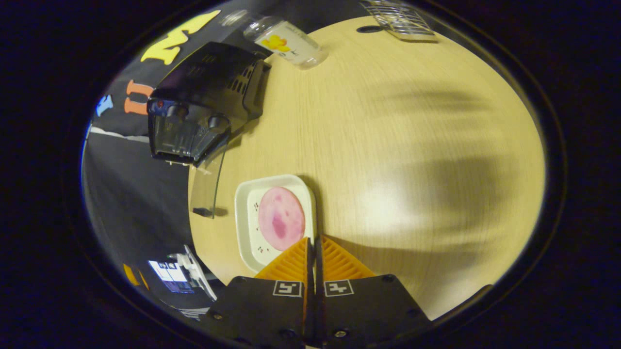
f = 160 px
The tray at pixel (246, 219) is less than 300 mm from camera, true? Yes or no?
Yes

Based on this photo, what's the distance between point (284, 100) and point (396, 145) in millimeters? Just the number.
183

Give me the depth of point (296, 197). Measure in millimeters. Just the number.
164

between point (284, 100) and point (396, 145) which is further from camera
point (284, 100)

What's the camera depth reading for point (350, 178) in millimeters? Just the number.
138

